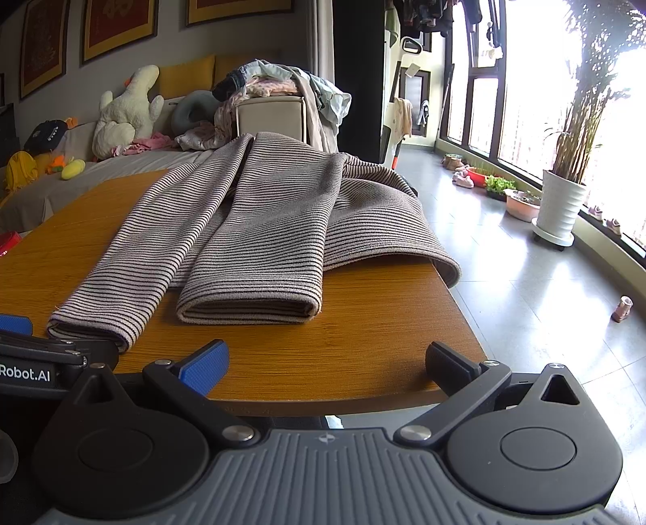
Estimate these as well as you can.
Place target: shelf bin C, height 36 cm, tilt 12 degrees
Query: Is it the case that the potted plant at (561, 202) is closer to the camera than the beige box at (271, 117)? Answer in JSON.
Result: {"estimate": false}
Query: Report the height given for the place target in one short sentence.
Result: The place target's height is 36 cm.
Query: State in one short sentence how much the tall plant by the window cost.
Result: The photo can't show what the plant cost.
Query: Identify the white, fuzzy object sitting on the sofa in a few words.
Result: A stuffed toy animal
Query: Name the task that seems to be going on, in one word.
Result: Folding
